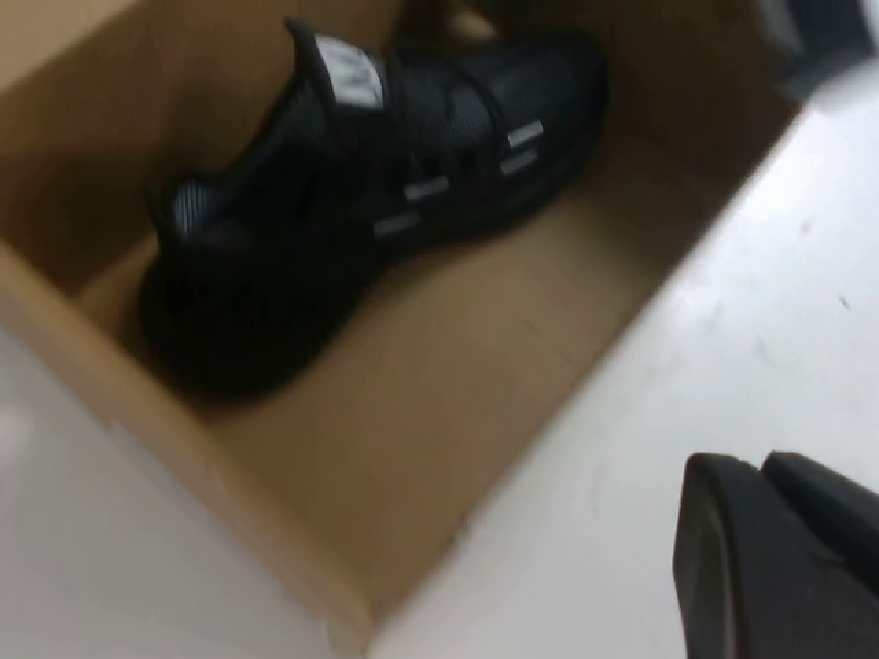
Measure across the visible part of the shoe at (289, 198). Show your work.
Real size ≈ 23.0 cm
Opposite edges: (141, 298), (531, 37)
Apparent size = √((531 - 141)² + (298 - 37)²) = 469 px
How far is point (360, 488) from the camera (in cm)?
37.1
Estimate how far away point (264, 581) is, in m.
0.352
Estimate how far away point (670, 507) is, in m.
0.393
